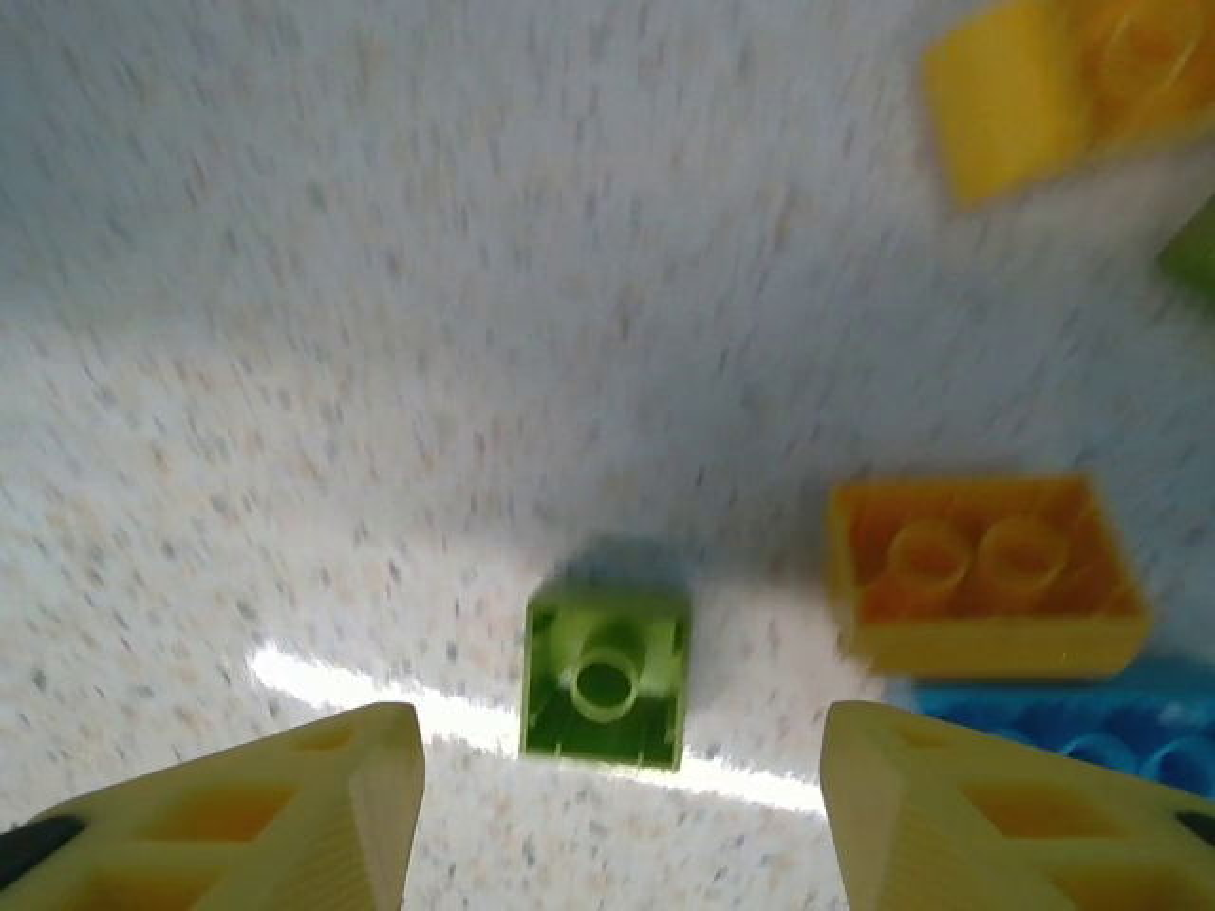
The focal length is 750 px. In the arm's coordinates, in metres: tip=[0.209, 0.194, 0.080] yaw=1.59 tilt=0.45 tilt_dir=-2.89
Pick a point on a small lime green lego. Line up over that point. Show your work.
Small lime green lego: at (604, 676)
Spot straight below the gripper: (650, 632)
Offset right in the image ~ -0.009 m
Offset up in the image ~ -0.009 m
Image right, in the arm's axes = (cos(yaw), sin(yaw)) = (cos(1.59), sin(1.59)) = (-0.019, 1.000)
Image up, in the arm's axes = (-sin(yaw), cos(yaw)) = (-1.000, -0.019)
Move = offset right * image right + offset up * image up = -0.009 * (-0.019, 1.000) + (-0.009) * (-1.000, -0.019) = (0.009, -0.009) m
New position = tip + move = (0.209, 0.194) + (0.009, -0.009) = (0.218, 0.185) m
Length of the move = sqrt(0.009**2 + (-0.009)**2) = 0.013 m
Already lined up (within 0.02 m)? 0.013 < 0.02, so yes
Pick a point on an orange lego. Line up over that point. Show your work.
Orange lego: at (988, 576)
Spot straight below the gripper: (650, 632)
Offset right in the image ~ 0.060 m
Offset up in the image ~ 0.014 m
Image right, in the arm's axes = (cos(yaw), sin(yaw)) = (cos(1.59), sin(1.59)) = (-0.019, 1.000)
Image up, in the arm's axes = (-sin(yaw), cos(yaw)) = (-1.000, -0.019)
Move = offset right * image right + offset up * image up = 0.060 * (-0.019, 1.000) + 0.014 * (-1.000, -0.019) = (-0.015, 0.060) m
New position = tip + move = (0.209, 0.194) + (-0.015, 0.060) = (0.194, 0.254) m
Length of the move = sqrt((-0.015)**2 + 0.060**2) = 0.062 m
Already lined up (within 0.02 m)? 0.062 >= 0.02, so no
